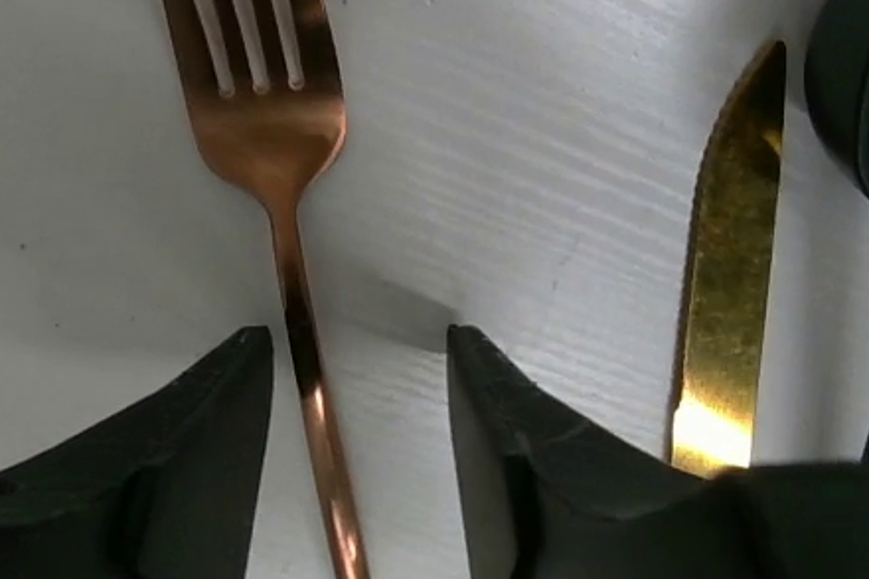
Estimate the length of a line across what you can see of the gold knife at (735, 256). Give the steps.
Physical size ≈ 1.7 cm
Opposite edges: (687, 252), (770, 260)
Size in pixels = √((770 - 687)² + (260 - 252)²) = 83 px
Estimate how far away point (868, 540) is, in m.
0.032
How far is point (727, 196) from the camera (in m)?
0.143
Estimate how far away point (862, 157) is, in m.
0.114
